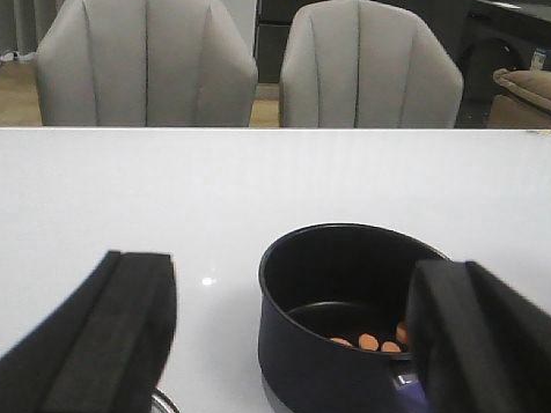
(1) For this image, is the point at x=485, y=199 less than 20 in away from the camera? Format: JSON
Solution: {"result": false}
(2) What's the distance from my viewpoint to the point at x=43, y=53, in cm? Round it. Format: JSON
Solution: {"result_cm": 116}
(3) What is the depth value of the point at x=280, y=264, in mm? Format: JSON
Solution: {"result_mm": 492}
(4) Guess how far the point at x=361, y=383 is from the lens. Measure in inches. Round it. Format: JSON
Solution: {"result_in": 15}
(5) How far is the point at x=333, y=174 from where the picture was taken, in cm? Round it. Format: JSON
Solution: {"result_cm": 82}
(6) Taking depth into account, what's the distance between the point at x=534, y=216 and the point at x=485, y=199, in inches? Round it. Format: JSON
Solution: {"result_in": 3}
